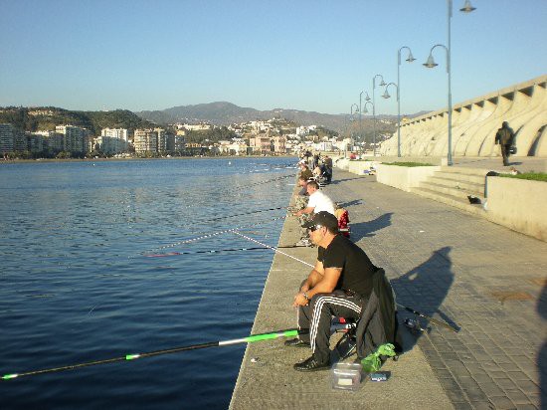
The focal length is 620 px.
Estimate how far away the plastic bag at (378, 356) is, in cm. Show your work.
Edge pixels: (363, 370), (394, 346)
Real size ≈ 30.8 cm
Apparent size = √((394 - 363)² + (370 - 346)²) = 39 px
Distance from the camera = focal length · real size / apparent size = 620 · 30.8 / 39 = 489.6 cm
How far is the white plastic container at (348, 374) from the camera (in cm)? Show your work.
Edge pixels: (331, 375), (366, 375)
Real size ≈ 25.1 cm
Apparent size = 366 - 331 = 35 px
Distance from the camera = focal length · real size / apparent size = 620 · 25.1 / 35 = 444.6 cm
